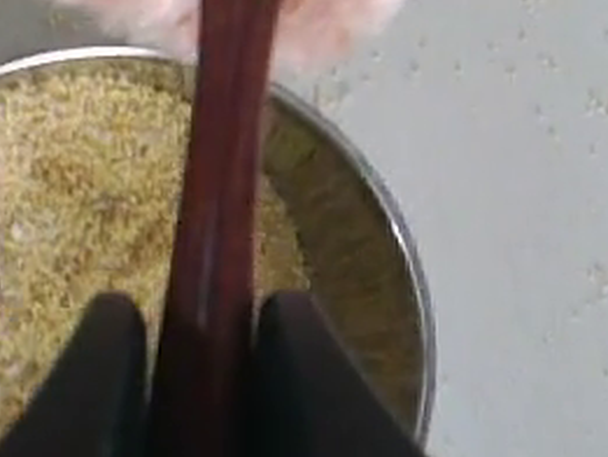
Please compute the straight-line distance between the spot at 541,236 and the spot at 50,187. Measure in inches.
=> ~5.8 inches.
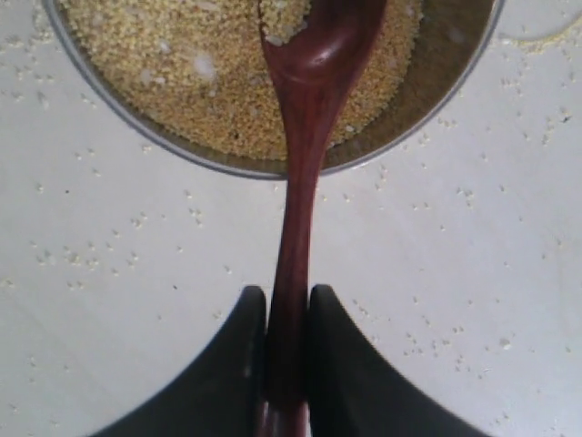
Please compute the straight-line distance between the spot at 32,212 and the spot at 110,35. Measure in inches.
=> ~4.2 inches.
